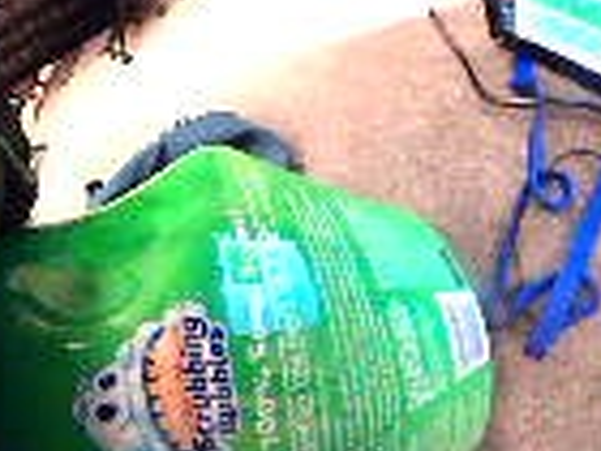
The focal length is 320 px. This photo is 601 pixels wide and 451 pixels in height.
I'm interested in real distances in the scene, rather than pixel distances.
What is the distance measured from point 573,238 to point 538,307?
0.038 metres

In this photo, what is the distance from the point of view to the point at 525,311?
5.52 inches

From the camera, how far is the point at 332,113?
0.220m

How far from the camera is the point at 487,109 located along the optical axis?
15.8 centimetres

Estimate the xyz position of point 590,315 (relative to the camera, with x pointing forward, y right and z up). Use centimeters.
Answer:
(12.1, 13.6, -5.5)

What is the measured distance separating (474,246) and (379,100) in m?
0.112

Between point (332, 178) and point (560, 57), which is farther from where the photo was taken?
point (332, 178)

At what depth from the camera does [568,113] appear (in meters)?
0.130

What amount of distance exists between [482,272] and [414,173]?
0.225 feet

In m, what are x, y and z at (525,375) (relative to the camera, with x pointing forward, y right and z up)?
(0.138, 0.107, -0.084)

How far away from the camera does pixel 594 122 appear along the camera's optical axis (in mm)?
121

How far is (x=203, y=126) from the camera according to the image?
0.214 metres

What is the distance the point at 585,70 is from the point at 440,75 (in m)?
0.089

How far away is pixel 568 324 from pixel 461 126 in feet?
0.397

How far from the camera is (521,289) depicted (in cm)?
13.7

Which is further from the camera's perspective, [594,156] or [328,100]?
[328,100]

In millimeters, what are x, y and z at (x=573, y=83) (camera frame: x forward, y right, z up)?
(127, 151, 71)

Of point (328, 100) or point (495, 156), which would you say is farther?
point (328, 100)

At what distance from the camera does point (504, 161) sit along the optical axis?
0.151 meters

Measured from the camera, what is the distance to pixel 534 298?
0.131m
